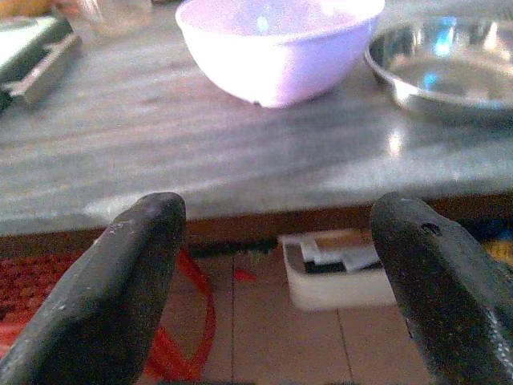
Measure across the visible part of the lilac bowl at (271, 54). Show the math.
Physical span ≈ 10.9 cm
Opposite edges: (190, 54), (361, 54)
Span in pixels = 361 - 190 = 171 px
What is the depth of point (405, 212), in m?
0.085
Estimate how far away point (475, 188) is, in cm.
17.6
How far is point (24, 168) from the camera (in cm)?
20.9
